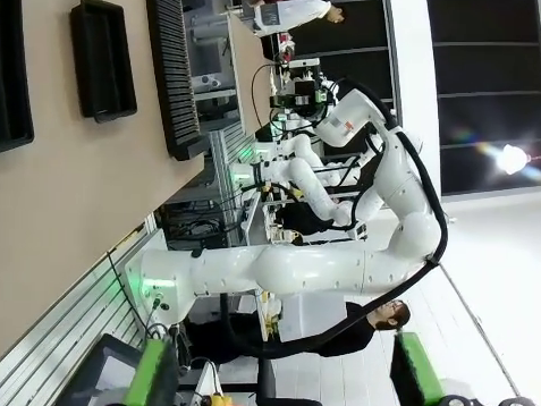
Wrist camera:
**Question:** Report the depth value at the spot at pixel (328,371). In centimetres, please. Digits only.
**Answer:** 277.4

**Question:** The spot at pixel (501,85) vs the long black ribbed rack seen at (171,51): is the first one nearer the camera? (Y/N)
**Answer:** N.

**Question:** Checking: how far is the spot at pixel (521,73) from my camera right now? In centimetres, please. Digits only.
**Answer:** 450.4

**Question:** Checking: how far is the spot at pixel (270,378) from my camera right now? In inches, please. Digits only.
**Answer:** 88.2

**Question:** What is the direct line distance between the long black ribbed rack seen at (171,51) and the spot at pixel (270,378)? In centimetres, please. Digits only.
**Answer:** 194.7

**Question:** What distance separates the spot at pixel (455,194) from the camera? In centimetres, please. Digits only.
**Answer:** 514.1

